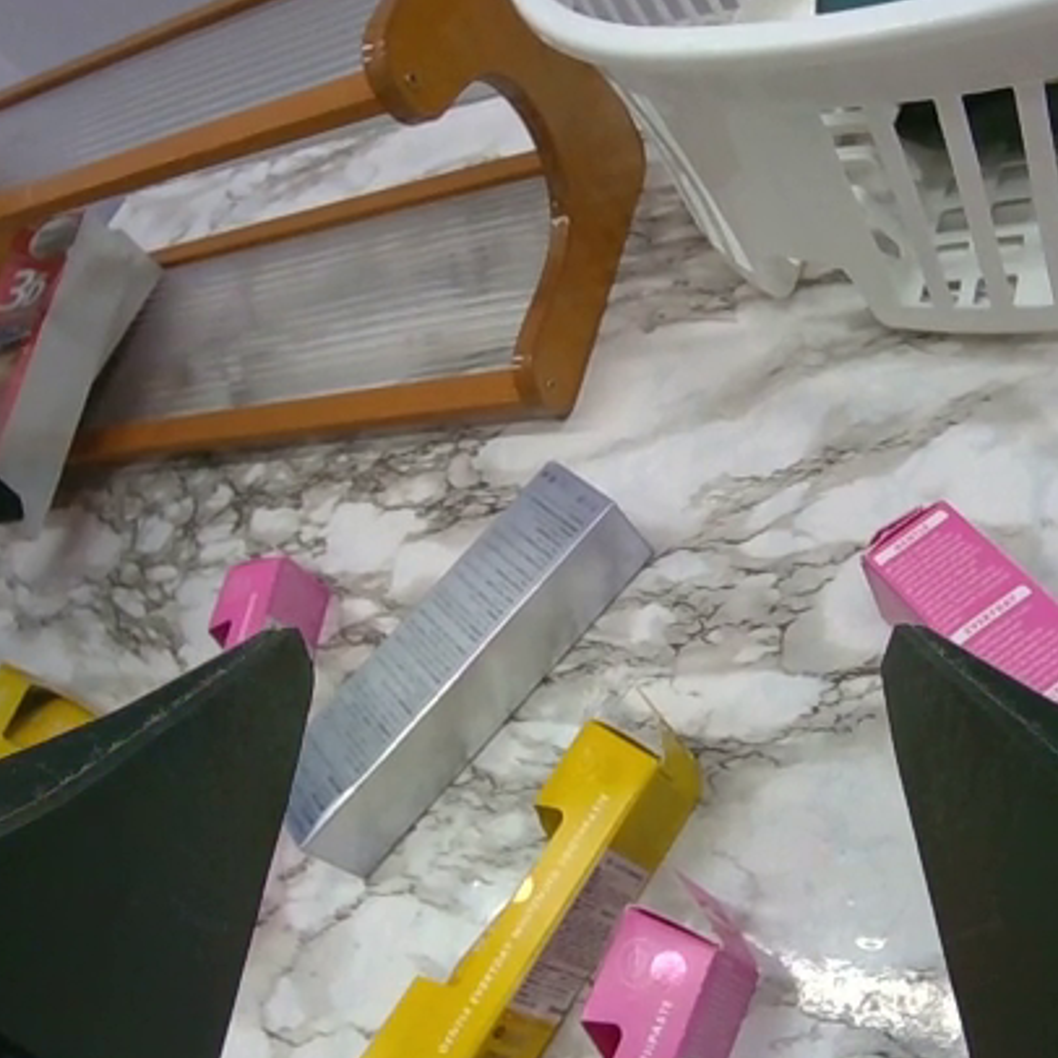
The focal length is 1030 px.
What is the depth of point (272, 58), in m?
0.462
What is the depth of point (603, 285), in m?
0.507
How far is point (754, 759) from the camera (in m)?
0.345
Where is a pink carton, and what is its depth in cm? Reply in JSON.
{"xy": [668, 1001], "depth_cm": 27.7}
